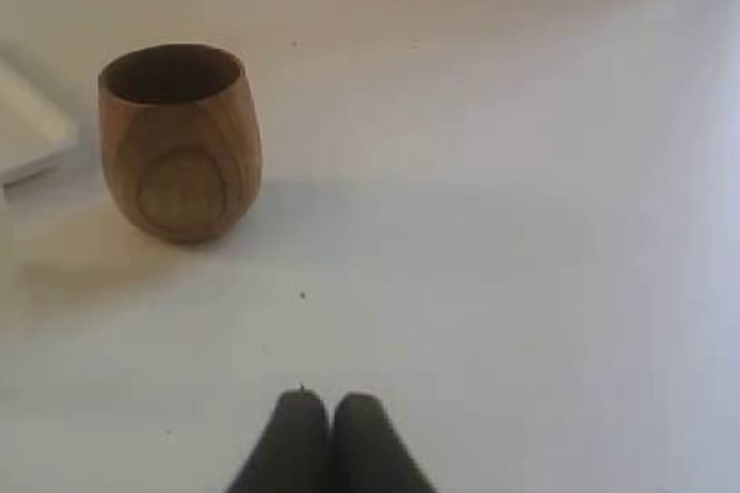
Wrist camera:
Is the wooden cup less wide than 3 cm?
no

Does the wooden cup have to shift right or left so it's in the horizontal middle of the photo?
right

